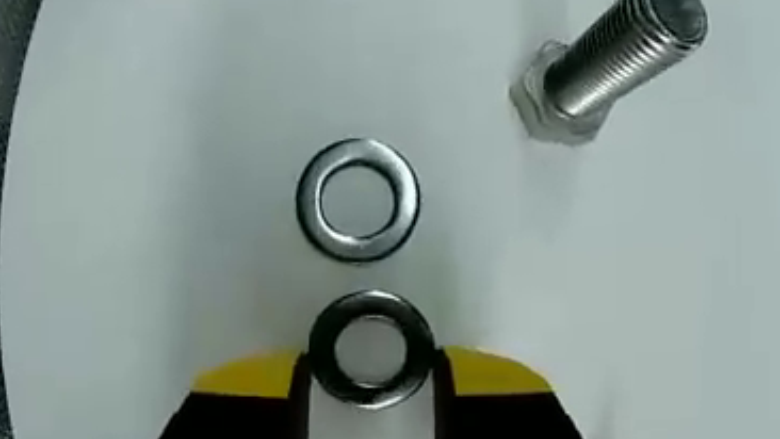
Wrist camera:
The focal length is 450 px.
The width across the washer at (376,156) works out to 4 cm.
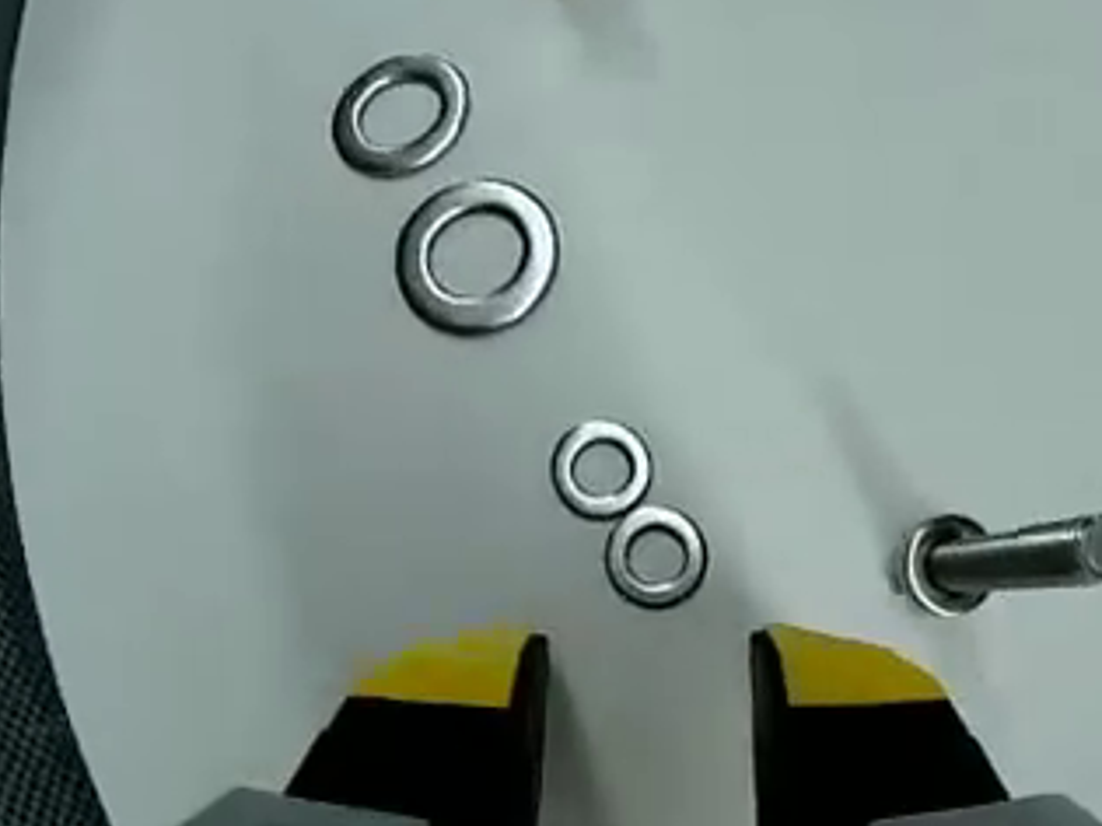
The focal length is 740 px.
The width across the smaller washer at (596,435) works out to 2 cm.
